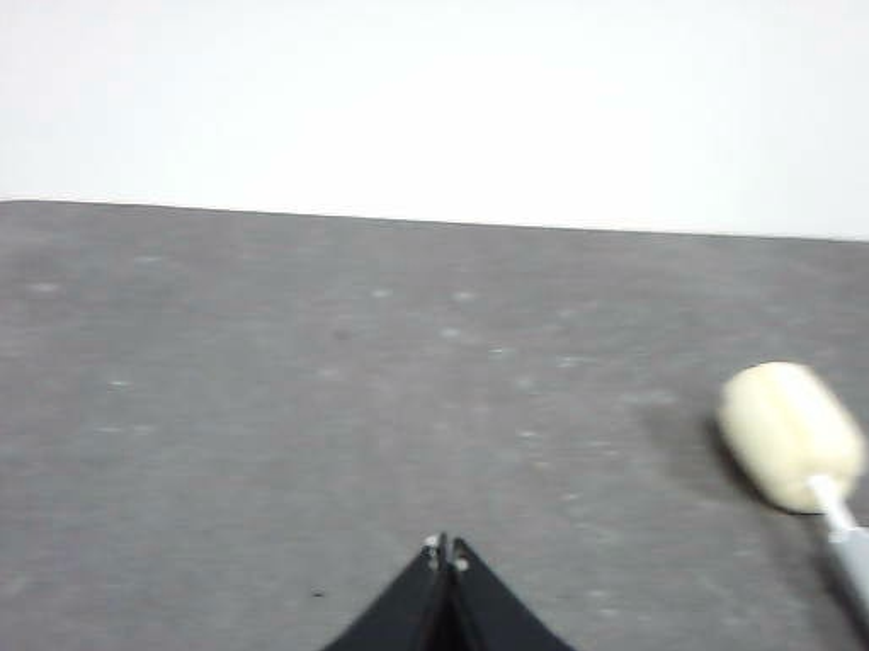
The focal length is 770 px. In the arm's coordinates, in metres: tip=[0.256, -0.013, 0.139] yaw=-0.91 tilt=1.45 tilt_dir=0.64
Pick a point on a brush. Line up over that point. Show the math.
Brush: pixel (842, 493)
Going straight down, the gripper lands: below the picture
Offset right in the picture ≈ 0.203 m
Offset up in the picture ≈ 0.207 m
Picture right, in the arm's axes = (cos(yaw), sin(yaw)) = (cos(-0.91), sin(-0.91)) = (0.614, -0.790)
Picture up, in the arm's axes = (-sin(yaw), cos(yaw)) = (0.790, 0.614)
Move = offset right × picture right + offset up × picture up = 0.203 × (0.614, -0.790) + 0.207 × (0.790, 0.614) = (0.288, -0.033) m
Target = tip + move = (0.256, -0.013) + (0.288, -0.033) = (0.544, -0.046) m
Length of the move = √(0.288² + (-0.033)²) = 0.290 m
Lined up before moving (within 0.02 m)? 0.290 ≥ 0.02, so no
